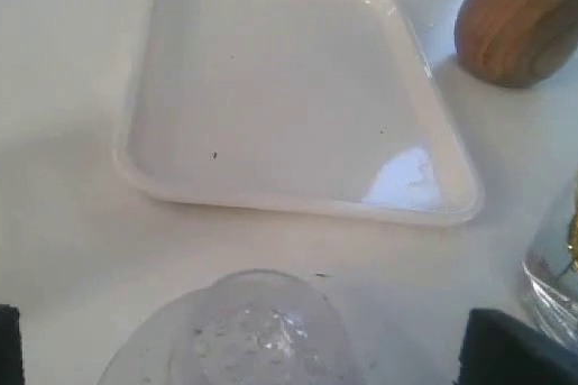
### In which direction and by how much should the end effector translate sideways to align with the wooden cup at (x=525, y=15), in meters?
right 0.169 meters

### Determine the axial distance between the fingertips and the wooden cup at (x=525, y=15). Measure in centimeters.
24.0 centimeters

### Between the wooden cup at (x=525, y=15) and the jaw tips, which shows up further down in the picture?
the jaw tips

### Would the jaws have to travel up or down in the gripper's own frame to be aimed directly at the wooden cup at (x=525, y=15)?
up

